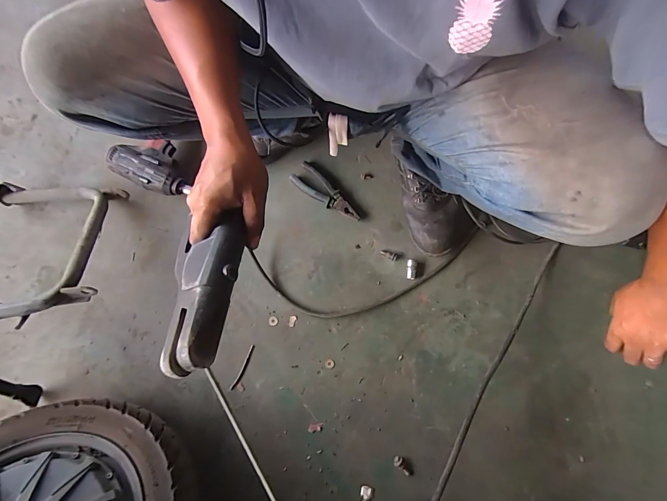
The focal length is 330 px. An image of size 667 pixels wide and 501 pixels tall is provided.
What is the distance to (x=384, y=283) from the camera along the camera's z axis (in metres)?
0.668

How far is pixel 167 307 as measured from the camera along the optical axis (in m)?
0.686

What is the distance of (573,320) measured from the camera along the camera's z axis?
0.626 metres

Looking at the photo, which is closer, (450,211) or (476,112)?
(476,112)

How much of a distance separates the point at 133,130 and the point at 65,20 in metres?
0.117

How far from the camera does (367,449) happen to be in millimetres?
607

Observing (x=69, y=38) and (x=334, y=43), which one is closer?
(x=334, y=43)

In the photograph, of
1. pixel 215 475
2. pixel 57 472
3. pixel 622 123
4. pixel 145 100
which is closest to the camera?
pixel 622 123

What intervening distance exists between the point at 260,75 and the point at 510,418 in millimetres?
714

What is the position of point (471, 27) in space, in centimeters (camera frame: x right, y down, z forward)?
(10.7, -17.1, 24.9)

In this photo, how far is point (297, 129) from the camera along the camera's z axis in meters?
0.633

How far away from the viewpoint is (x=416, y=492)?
586 millimetres

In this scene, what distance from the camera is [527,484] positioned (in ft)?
1.885

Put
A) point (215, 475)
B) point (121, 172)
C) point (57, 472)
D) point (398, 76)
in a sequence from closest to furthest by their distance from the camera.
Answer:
point (398, 76) < point (57, 472) < point (215, 475) < point (121, 172)

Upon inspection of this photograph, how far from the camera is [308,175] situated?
71.3 centimetres

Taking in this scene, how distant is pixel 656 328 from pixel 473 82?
1.281 feet

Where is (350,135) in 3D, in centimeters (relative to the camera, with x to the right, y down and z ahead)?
(2.8, -17.6, 50.2)

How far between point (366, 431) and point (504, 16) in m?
0.641

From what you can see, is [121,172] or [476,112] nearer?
[476,112]

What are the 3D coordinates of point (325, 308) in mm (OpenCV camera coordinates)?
(-14, 117, 664)

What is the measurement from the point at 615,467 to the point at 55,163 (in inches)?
50.88

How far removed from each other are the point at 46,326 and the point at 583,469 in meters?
1.080

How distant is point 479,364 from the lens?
2.059ft
